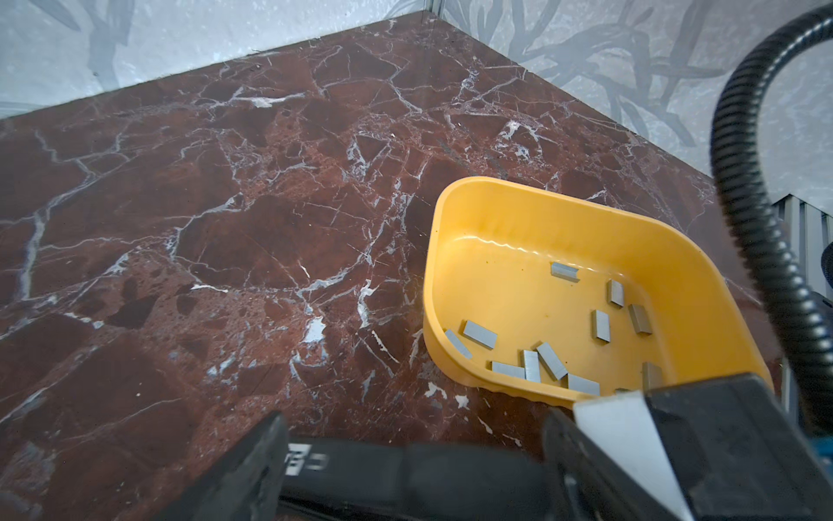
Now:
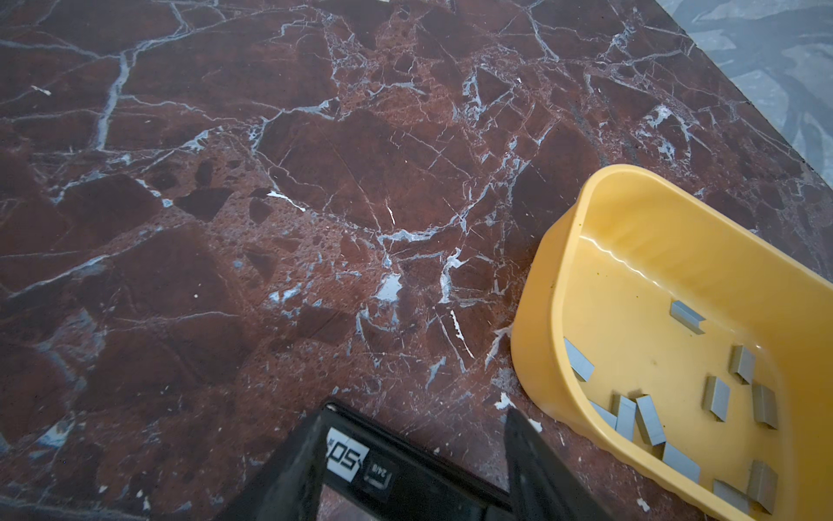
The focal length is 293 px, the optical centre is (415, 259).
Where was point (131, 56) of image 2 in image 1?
[44, 213]
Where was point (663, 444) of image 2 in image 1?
[566, 376]
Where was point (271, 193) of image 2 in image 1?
[194, 286]
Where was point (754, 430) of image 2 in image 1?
[636, 341]
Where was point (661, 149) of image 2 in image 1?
[518, 153]
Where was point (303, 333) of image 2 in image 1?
[244, 393]
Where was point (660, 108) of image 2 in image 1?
[510, 123]
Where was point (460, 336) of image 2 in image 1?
[383, 349]
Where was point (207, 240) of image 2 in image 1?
[141, 344]
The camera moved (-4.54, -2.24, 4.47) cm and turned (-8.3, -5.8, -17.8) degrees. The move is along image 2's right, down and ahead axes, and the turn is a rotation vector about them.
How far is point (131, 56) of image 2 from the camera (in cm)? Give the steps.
In image 1: (44, 213)
Lens distortion: small, but non-square pixels can throw off triangulation
Depth ≈ 21.3 cm
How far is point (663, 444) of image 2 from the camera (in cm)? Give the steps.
In image 1: (566, 376)
Lens distortion: small, but non-square pixels can throw off triangulation
Depth ≈ 19.4 cm
